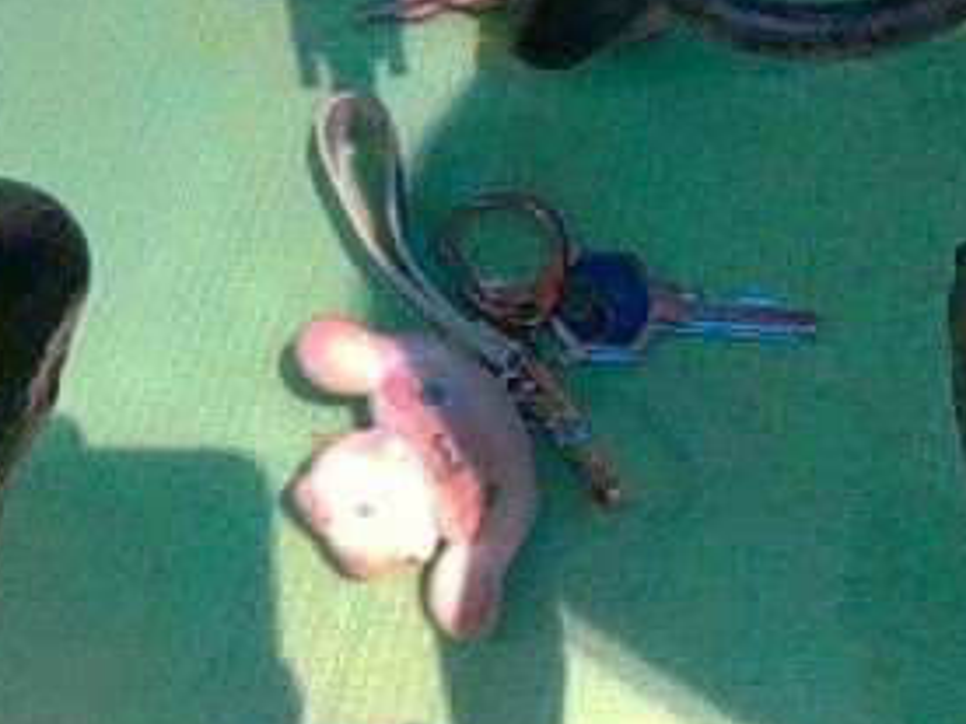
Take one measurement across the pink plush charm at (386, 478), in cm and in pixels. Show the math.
Real span ≈ 3.7 cm
Edges: (296, 474), (537, 486)
Span in the image = sqrt((537 - 296)^2 + (486 - 474)^2) = 241 px
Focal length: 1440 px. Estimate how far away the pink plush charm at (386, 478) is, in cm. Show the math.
Distance from the camera = focal length * real span / span in the image = 1440 * 3.7 / 241 = 22.1 cm
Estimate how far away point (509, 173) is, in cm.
25.7
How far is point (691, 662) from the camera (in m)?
0.22
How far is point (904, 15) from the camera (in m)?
0.14
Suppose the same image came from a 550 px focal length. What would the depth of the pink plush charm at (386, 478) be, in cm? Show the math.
Distance from the camera = focal length * real span / span in the image = 550 * 3.7 / 241 = 8.4 cm
